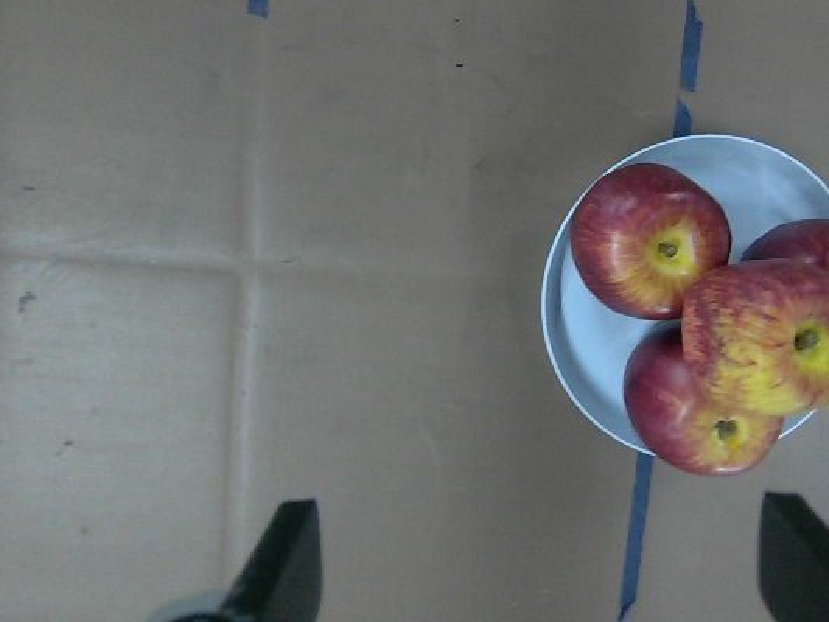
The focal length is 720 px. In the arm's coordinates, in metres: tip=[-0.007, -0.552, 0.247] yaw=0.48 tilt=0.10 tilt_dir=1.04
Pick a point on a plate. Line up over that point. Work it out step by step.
Plate: at (764, 187)
Where the gripper would land: (469, 336)
Gap right in the picture ≈ 0.167 m
Gap up in the picture ≈ 0.080 m
Picture right, in the arm's axes = (cos(yaw), sin(yaw)) = (cos(0.48), sin(0.48)) = (0.887, 0.462)
Picture up, in the arm's axes = (-sin(yaw), cos(yaw)) = (-0.462, 0.887)
Move = gap right * picture right + gap up * picture up = 0.167 * (0.887, 0.462) + 0.080 * (-0.462, 0.887) = (0.111, 0.148) m
New position = tip + move = (-0.007, -0.552) + (0.111, 0.148) = (0.104, -0.404) m
Distance to move = sqrt(0.111^2 + 0.148^2) = 0.185 m
Lined up before the move (within 0.02 m)? 0.185 >= 0.02, so no
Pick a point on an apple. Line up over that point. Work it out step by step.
Apple: at (650, 230)
Where the gripper would land: (469, 336)
Gap right in the picture ≈ 0.081 m
Gap up in the picture ≈ 0.059 m
Picture right, in the arm's axes = (cos(yaw), sin(yaw)) = (cos(0.48), sin(0.48)) = (0.887, 0.462)
Picture up, in the arm's axes = (-sin(yaw), cos(yaw)) = (-0.462, 0.887)
Move = gap right * picture right + gap up * picture up = 0.081 * (0.887, 0.462) + 0.059 * (-0.462, 0.887) = (0.045, 0.090) m
New position = tip + move = (-0.007, -0.552) + (0.045, 0.090) = (0.038, -0.462) m
Distance to move = sqrt(0.045^2 + 0.090^2) = 0.101 m
Lined up before the move (within 0.02 m)? 0.101 >= 0.02, so no
